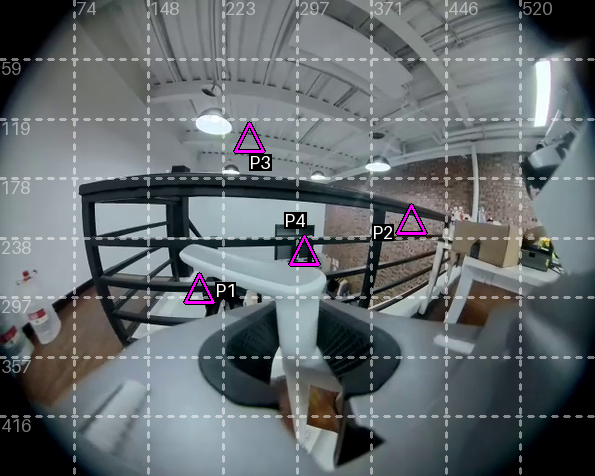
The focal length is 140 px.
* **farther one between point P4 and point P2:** point P4
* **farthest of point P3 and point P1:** point P3
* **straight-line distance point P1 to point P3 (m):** 4.28
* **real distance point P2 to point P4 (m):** 4.81
